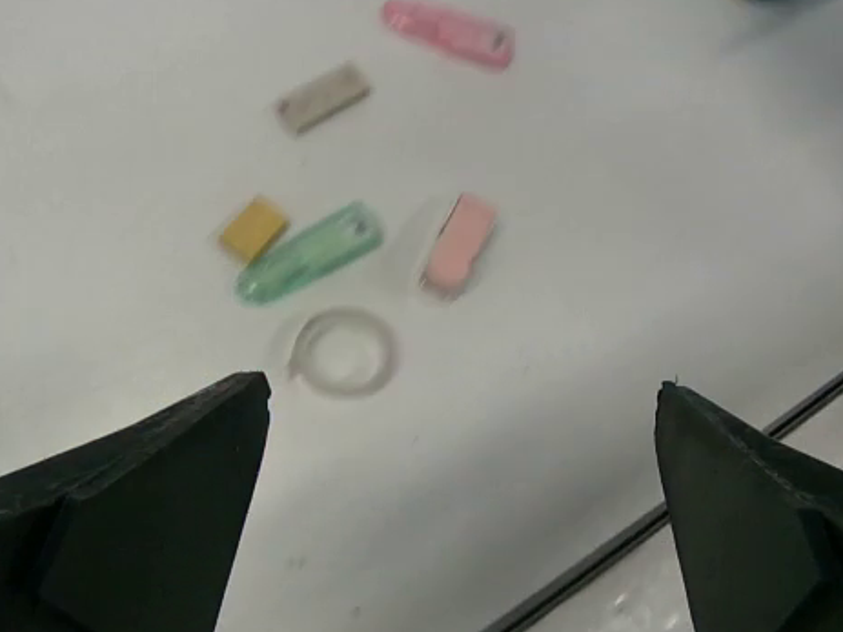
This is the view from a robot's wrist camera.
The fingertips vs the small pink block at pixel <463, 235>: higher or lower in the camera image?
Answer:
lower
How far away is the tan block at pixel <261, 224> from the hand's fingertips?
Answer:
27.5 cm
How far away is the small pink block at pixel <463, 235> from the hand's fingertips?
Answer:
25.4 cm
